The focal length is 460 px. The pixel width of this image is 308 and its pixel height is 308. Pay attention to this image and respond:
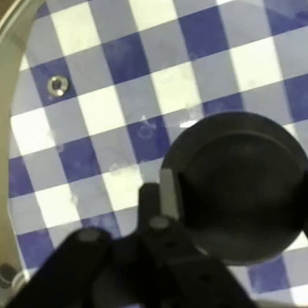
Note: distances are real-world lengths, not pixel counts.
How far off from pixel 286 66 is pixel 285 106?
0.128ft

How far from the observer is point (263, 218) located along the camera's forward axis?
156 millimetres

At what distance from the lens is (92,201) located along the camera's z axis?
500mm

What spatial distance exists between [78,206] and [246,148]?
0.37 meters

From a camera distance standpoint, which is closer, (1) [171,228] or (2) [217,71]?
(1) [171,228]

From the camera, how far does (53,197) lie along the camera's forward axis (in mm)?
506

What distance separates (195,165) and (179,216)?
1.16 inches

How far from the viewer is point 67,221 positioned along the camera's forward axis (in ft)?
1.67

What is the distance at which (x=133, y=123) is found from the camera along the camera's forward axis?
47.3 centimetres

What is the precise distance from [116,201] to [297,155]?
0.35 m

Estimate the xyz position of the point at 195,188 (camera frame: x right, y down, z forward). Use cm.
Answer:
(1.4, 1.2, 15.6)

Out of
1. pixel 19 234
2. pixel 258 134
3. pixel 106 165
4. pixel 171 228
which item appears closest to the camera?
pixel 171 228

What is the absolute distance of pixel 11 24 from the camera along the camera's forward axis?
209 millimetres

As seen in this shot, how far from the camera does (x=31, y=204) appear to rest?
1.677ft

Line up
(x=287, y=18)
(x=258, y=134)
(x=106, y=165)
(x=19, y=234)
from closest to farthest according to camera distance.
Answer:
(x=258, y=134)
(x=287, y=18)
(x=106, y=165)
(x=19, y=234)

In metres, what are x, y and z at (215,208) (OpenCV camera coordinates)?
(0.021, 0.019, 0.156)

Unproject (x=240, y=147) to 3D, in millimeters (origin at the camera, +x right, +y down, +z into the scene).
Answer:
(30, -3, 157)

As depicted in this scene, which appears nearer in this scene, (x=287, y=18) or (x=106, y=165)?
(x=287, y=18)

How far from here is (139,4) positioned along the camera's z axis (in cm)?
44.5

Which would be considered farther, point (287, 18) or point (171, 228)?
point (287, 18)

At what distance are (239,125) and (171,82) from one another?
0.983 ft

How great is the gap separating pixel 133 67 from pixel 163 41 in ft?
0.13

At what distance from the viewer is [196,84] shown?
1.490ft
